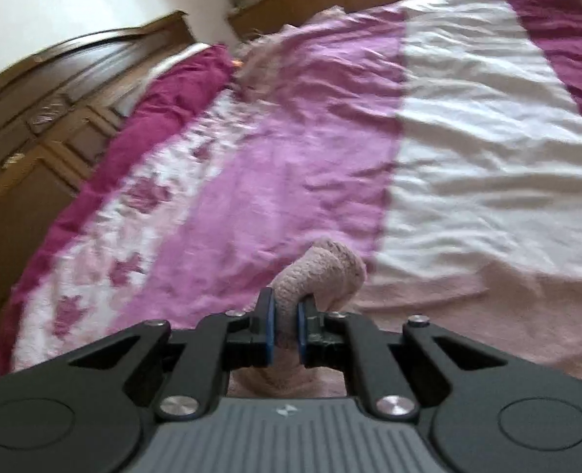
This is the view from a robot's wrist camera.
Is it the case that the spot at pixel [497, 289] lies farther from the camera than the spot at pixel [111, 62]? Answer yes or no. No.
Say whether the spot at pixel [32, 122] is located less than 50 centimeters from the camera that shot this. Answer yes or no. No.
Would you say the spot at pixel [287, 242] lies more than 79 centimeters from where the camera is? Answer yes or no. No.
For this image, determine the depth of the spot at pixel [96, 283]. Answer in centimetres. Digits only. 65.1
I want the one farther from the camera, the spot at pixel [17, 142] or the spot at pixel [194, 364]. spot at pixel [17, 142]
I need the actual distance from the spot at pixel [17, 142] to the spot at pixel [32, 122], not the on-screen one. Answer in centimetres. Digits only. 10.3
